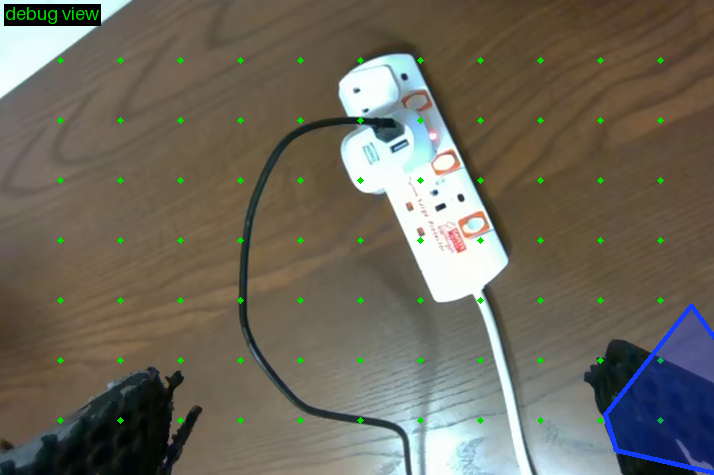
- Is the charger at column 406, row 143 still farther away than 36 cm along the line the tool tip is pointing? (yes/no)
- No
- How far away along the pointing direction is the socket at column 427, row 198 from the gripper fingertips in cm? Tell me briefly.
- 25.4 cm from the fingertips.
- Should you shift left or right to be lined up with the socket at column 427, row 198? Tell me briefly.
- Right, that's it.
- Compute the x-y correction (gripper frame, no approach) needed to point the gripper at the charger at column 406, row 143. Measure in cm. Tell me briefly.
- Shift it 2.7 cm right and 0.2 cm up.
